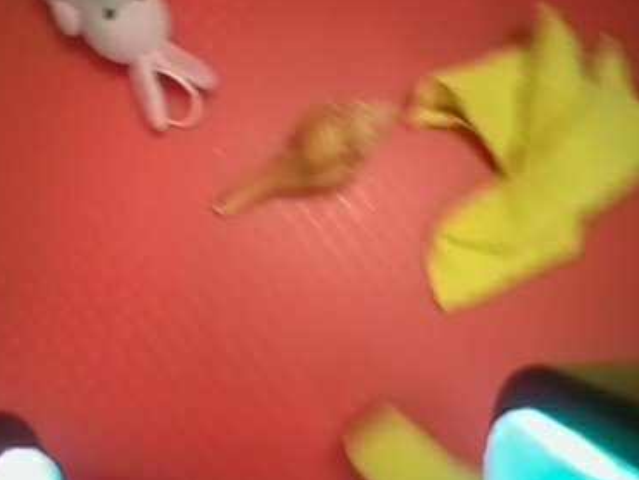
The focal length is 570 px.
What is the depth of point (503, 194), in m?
0.242
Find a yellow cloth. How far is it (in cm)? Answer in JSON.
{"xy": [572, 137], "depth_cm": 23.2}
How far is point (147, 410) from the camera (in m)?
0.237
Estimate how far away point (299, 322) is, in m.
0.243
